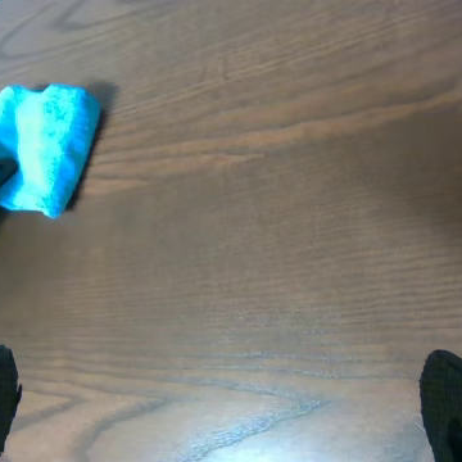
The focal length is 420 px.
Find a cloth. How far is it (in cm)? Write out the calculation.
Pixel: (34, 128)
Edges: (8, 208), (41, 92)
Apparent span = sqrt((41 - 8)^2 + (208 - 92)^2) = 121 px
Physical span ≈ 12.1 cm
Distance = focal length * physical span / apparent span = 420 * 12.1 / 121 = 42.0 cm
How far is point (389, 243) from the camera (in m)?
0.269
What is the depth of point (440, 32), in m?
0.294
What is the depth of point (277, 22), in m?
0.359
